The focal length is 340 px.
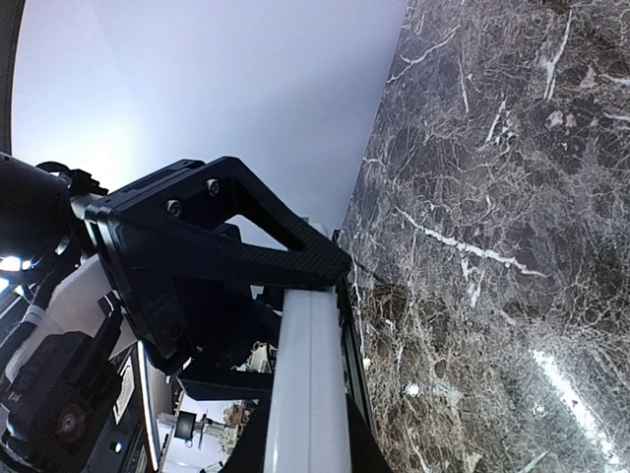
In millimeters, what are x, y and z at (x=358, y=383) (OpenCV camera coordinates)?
(68, 189, 405)

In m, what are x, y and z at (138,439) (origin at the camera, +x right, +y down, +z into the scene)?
(-2.679, 3.234, 4.274)

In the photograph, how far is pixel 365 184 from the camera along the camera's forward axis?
606mm

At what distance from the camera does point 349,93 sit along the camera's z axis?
0.640 metres

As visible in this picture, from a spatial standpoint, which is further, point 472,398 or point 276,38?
point 276,38

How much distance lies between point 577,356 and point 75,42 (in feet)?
3.156

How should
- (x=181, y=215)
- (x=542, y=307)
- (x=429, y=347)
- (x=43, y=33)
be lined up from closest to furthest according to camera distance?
(x=181, y=215) → (x=542, y=307) → (x=429, y=347) → (x=43, y=33)

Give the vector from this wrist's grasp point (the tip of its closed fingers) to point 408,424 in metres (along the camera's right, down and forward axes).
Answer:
(0.090, 0.114, 0.166)

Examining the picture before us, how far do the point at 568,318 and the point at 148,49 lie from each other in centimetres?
80.0

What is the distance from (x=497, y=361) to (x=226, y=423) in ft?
11.775

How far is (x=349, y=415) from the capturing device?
0.080 meters

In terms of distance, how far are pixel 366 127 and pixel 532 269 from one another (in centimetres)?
55.4

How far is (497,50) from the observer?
23.3 cm

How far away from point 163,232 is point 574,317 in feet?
0.623

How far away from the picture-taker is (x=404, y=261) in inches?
14.41

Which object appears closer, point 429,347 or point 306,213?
point 429,347

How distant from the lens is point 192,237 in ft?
0.362

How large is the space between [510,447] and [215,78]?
2.400 ft

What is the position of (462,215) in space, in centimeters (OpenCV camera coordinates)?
(13.2, -1.9, 26.5)

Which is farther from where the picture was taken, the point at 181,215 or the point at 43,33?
the point at 43,33

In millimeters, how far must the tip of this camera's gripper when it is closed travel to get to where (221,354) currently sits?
70

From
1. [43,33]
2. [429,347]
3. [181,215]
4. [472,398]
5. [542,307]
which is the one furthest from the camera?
[43,33]

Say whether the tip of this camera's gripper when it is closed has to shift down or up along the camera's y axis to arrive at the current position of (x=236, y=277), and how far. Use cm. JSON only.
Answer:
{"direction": "up", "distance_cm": 3.9}

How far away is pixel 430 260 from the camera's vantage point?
30.5cm

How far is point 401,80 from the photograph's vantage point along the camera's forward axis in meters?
0.508

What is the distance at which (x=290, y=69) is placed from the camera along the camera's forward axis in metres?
0.624

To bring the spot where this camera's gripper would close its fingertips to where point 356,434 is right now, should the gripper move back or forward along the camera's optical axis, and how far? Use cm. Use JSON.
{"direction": "back", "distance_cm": 2.3}
